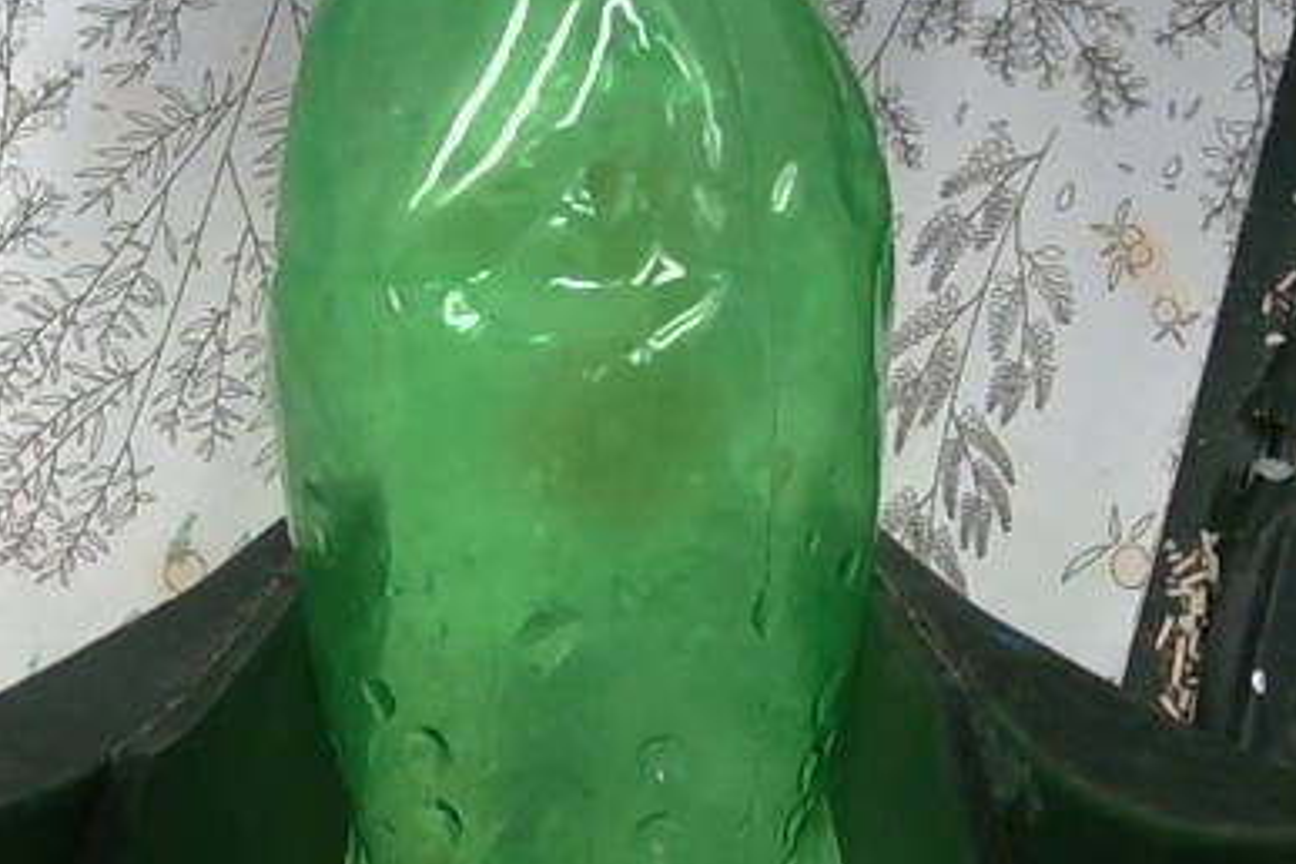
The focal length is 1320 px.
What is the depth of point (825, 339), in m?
0.103
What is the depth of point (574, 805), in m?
0.104
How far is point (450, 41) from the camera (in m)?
0.097
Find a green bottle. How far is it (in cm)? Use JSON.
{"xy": [581, 303], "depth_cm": 9.6}
